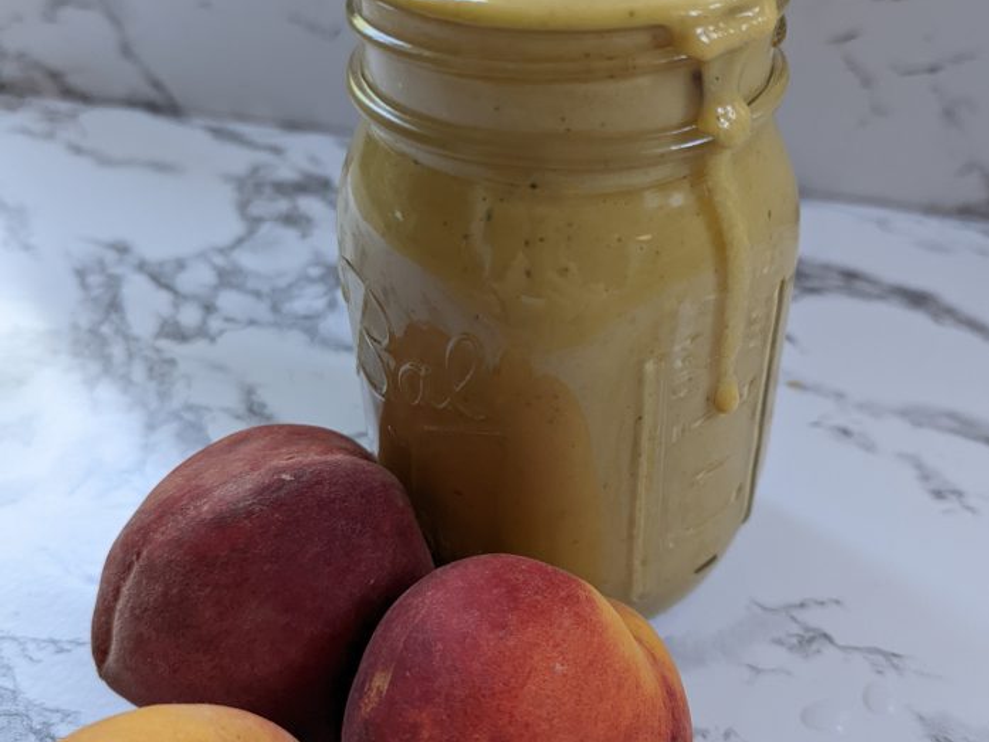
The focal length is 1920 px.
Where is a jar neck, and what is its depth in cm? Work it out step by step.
Pixel: (552, 91)
Edge pixels: (352, 78), (775, 104)
Size in the image = √((775 - 352)² + (104 - 78)²) = 424 px
Physical size ≈ 7.0 cm
Distance = focal length · physical size / size in the image = 1920 · 7.0 / 424 = 31.7 cm
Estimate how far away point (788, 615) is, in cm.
38.4
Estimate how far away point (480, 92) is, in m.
0.314
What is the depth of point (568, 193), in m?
0.321
